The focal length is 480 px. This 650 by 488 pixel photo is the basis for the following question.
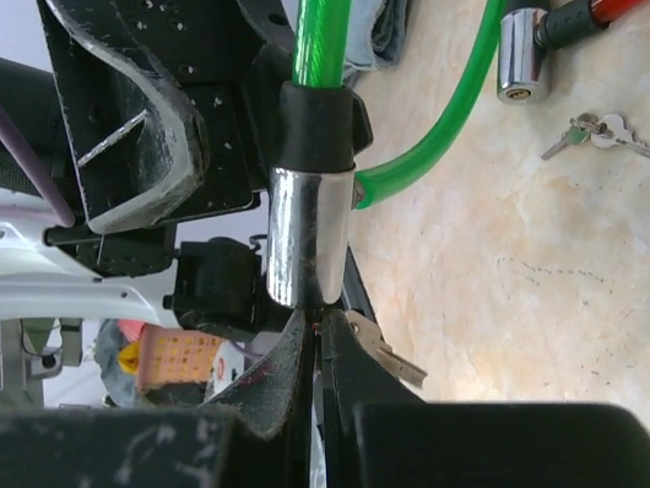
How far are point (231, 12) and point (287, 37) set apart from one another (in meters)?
0.041

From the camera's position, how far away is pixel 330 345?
0.353 ft

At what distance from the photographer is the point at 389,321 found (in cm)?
37.0

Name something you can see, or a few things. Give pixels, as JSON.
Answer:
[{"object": "silver key", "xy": [382, 354]}, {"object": "red cable lock", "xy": [581, 0]}]

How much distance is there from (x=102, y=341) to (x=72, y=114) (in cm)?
85.6

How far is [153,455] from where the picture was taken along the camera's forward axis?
32 mm

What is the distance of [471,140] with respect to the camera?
29.6cm

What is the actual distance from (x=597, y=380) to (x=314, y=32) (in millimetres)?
172

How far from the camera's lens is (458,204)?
0.986 feet

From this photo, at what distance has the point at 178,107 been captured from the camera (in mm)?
110

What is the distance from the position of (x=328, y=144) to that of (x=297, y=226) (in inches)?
0.85

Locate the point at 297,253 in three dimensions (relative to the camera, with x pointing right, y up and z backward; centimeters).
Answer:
(-0.7, -0.2, -12.4)

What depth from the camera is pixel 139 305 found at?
422 mm

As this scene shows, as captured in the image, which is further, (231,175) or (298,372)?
(231,175)

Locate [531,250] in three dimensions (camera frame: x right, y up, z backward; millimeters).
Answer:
(102, -3, -234)

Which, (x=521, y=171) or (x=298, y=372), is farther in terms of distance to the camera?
(x=521, y=171)

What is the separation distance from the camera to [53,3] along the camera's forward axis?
0.147 meters

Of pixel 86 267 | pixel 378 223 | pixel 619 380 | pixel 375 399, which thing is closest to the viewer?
pixel 375 399
